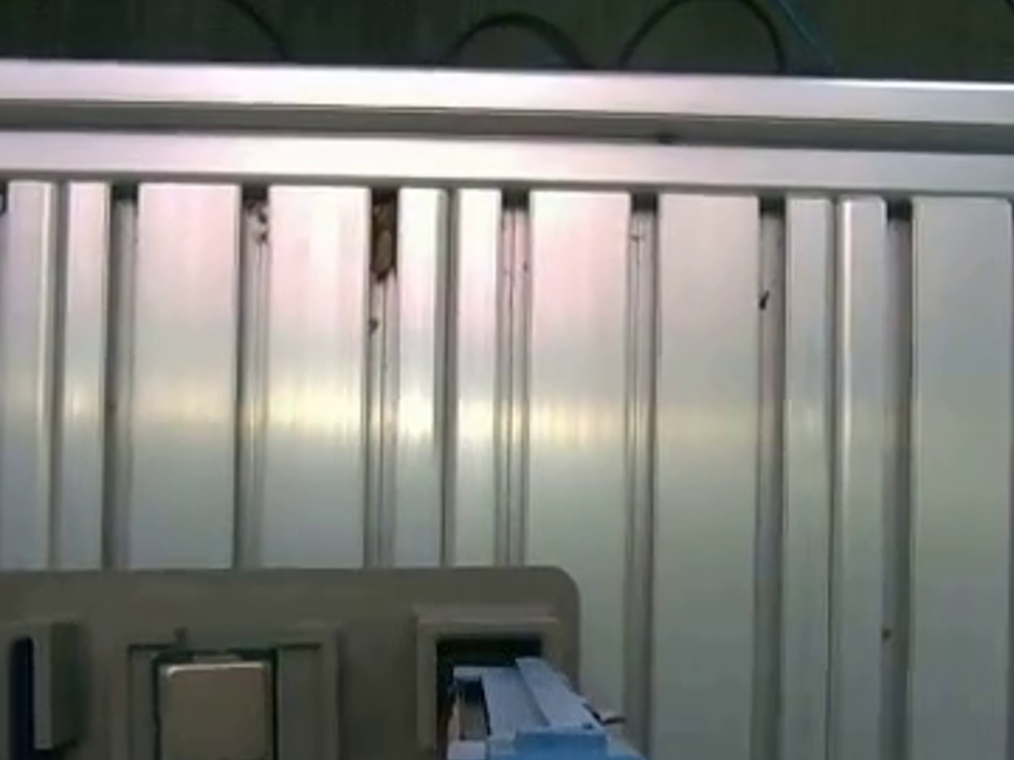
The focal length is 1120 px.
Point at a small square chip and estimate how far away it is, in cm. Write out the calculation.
Pixel: (218, 707)
Edges: (159, 713), (271, 713)
Size in pixels = 271 - 159 = 112 px
Actual size ≈ 3.2 cm
Distance from the camera = focal length * actual size / size in pixels = 1120 * 3.2 / 112 = 32.0 cm
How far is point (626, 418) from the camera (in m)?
0.34
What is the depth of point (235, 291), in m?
0.34
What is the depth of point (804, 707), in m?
0.34
